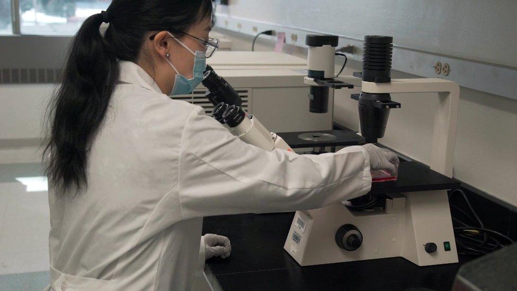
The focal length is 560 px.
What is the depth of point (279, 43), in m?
2.81
